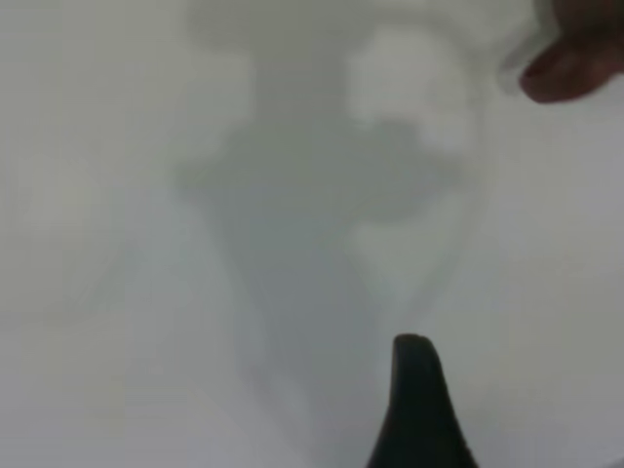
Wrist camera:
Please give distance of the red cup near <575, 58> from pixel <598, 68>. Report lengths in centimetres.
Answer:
1.2 centimetres
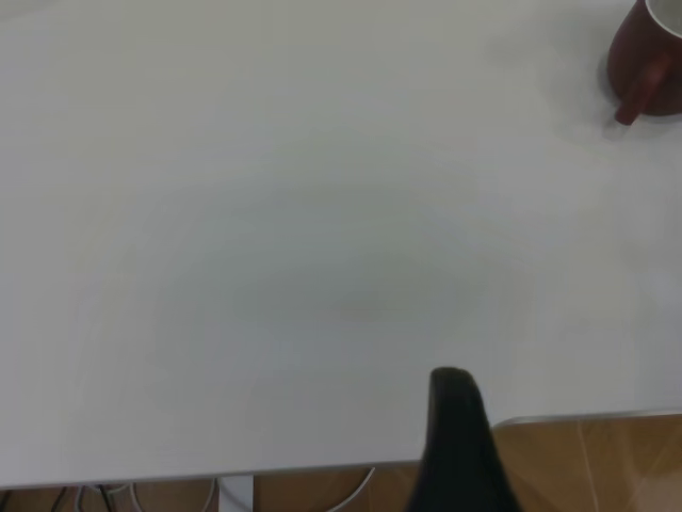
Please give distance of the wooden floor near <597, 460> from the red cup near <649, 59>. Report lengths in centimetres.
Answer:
86.9 centimetres
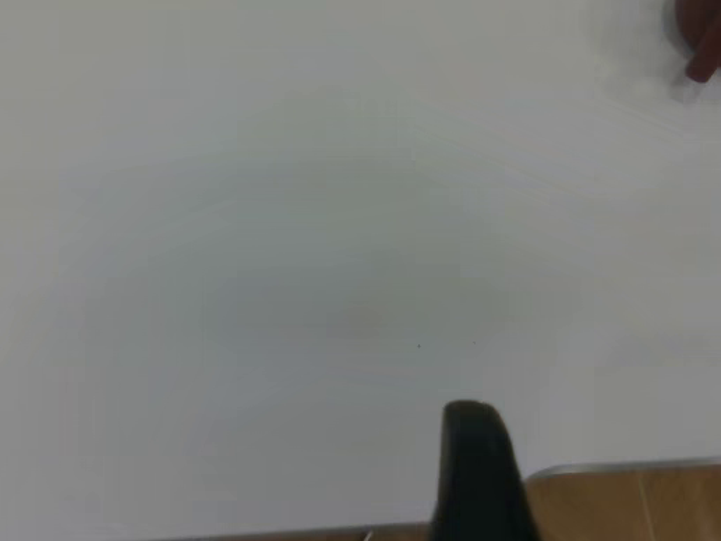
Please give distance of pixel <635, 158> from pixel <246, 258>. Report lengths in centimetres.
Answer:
24.8 centimetres
